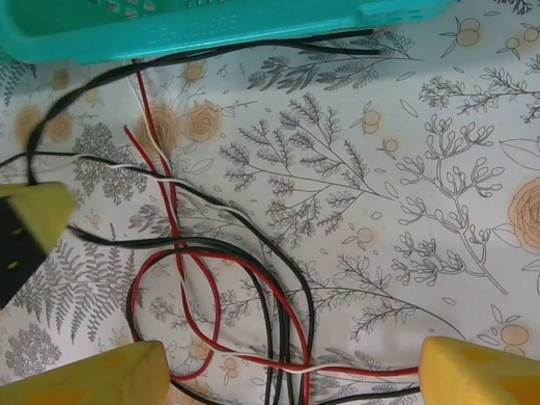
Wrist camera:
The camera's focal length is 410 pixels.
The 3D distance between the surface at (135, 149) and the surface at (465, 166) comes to 9.3 in.
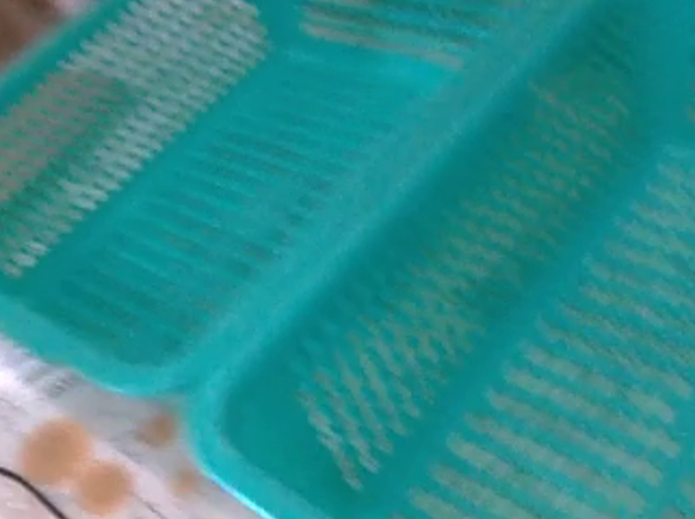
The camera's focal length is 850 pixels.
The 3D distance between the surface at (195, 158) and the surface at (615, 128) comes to 10.3 in.
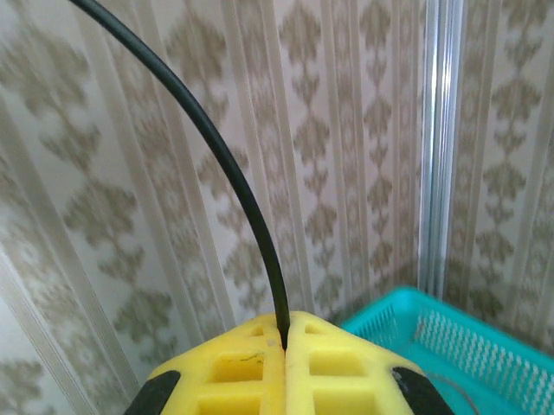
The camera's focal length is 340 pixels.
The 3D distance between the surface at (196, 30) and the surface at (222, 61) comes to 1.6 in.
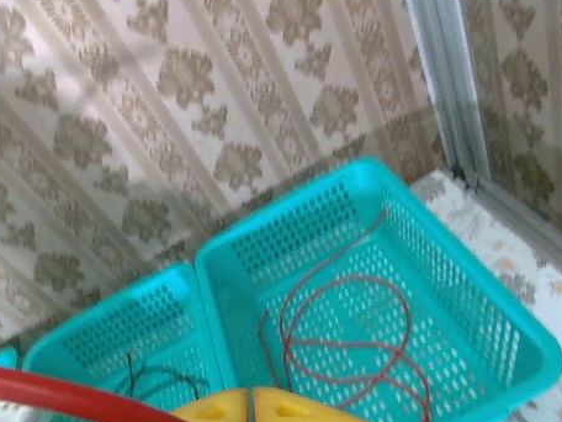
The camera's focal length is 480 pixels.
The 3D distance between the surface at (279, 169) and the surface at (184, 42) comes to 8.1 in.
